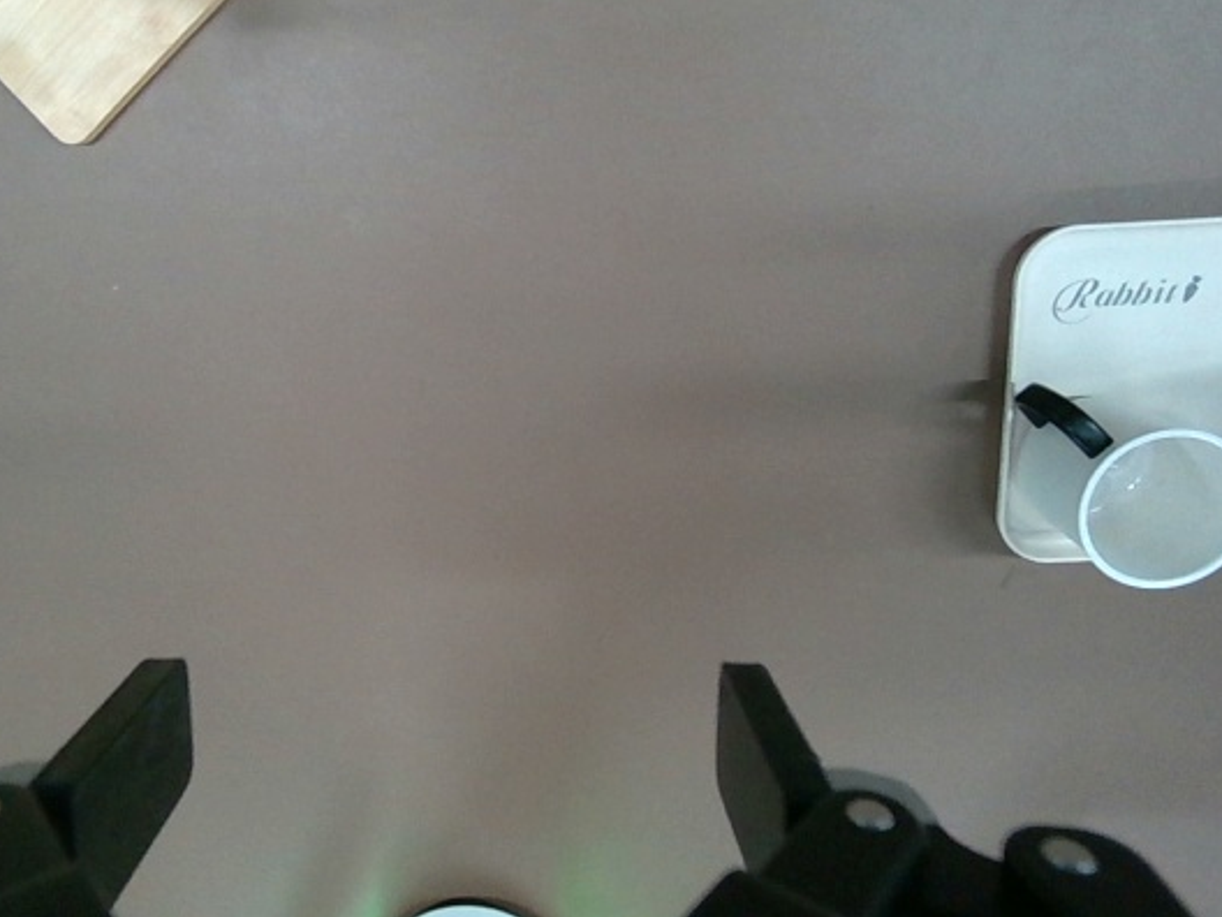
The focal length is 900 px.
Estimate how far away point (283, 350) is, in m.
0.590
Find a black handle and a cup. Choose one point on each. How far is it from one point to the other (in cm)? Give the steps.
Black handle: pixel (1044, 408), depth ≈ 52.6 cm
Cup: pixel (1146, 496), depth ≈ 57.7 cm
Difference in the image plane ≈ 11.4 cm
Depth difference = 57.7 − 52.6 = 5.1 cm
Distance = √(difference in the image plane² + depth difference²) = √(11.4² + 5.1²) = 12.5 cm
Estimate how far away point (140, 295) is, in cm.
58.6
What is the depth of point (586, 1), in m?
0.529
